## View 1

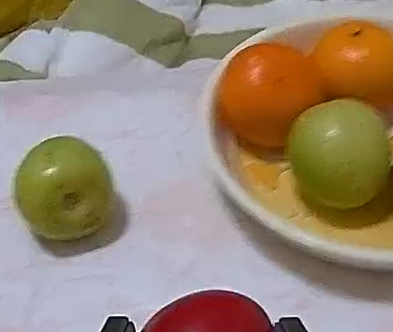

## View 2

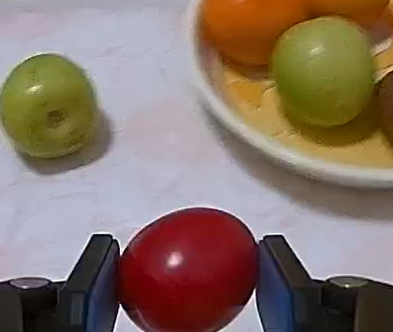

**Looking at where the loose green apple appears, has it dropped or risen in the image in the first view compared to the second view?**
dropped

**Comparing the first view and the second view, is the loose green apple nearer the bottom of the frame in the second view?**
no

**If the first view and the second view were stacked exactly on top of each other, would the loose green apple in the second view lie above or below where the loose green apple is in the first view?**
above

